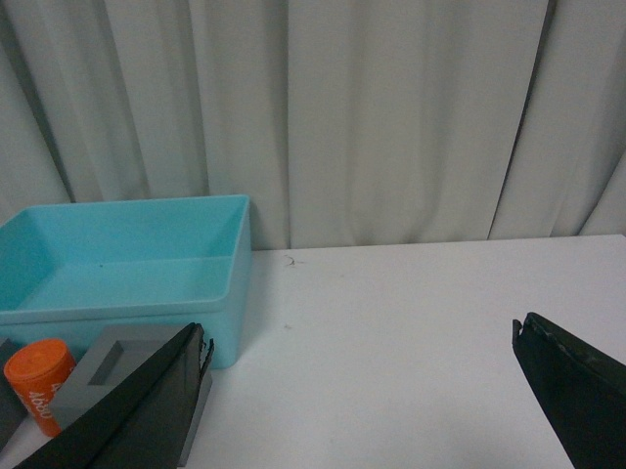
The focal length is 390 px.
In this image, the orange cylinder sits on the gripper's left.
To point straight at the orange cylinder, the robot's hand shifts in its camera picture down.
